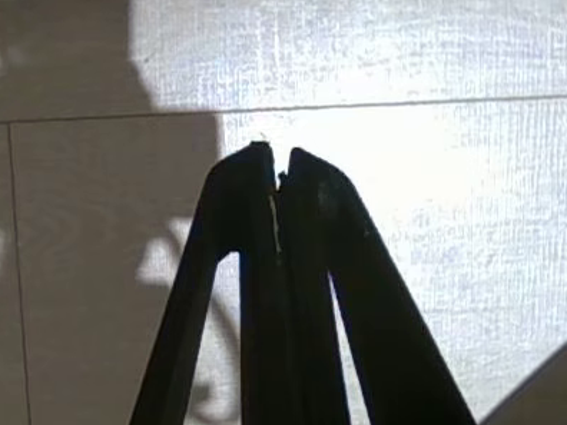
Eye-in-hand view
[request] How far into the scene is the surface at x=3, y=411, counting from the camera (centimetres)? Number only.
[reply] 54.2
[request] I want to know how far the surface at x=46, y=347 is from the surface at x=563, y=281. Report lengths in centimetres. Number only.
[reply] 30.5
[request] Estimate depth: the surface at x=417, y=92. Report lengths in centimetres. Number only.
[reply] 54.2
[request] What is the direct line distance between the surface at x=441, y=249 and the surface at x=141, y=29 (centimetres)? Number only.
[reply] 21.5
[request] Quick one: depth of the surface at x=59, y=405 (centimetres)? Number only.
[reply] 54.4
